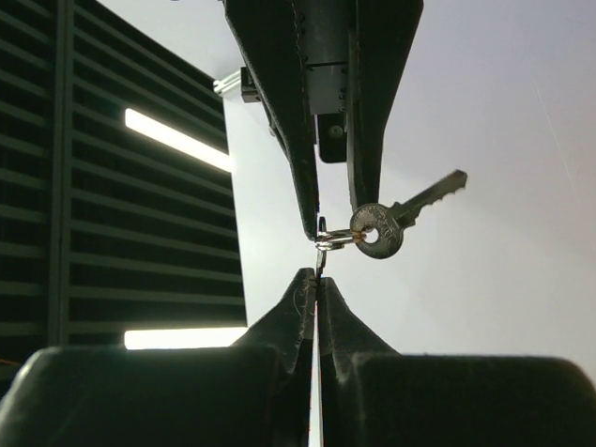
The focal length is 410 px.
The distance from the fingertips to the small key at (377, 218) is 4.3 centimeters.
